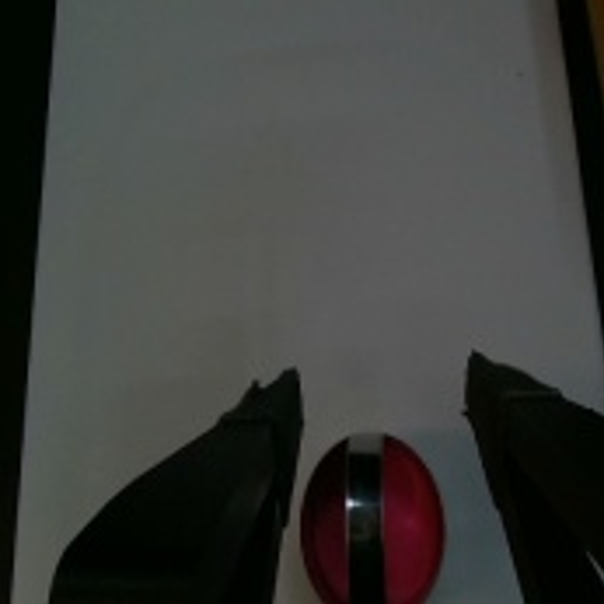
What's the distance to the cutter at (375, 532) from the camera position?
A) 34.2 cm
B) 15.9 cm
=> B
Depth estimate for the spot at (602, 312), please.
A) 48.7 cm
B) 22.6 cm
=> B
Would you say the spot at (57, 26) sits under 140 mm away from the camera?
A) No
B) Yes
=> A
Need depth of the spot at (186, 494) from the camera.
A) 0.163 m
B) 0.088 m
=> B
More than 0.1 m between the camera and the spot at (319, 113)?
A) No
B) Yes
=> B
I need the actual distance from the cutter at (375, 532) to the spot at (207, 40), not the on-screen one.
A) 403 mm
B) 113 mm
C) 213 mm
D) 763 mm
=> C
